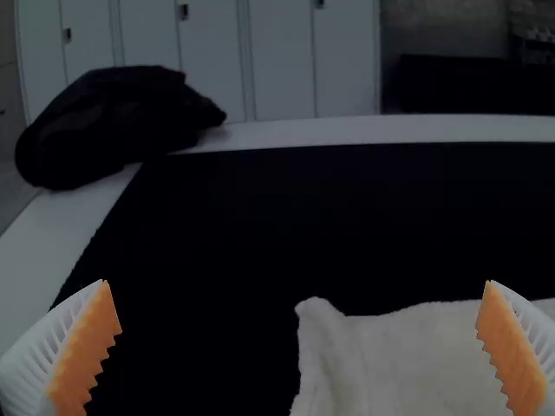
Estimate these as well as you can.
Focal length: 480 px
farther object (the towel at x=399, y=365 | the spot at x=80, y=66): The spot at x=80, y=66
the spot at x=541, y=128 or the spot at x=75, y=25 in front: The spot at x=541, y=128
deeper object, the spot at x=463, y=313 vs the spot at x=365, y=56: The spot at x=365, y=56
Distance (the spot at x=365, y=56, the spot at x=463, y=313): 11 ft
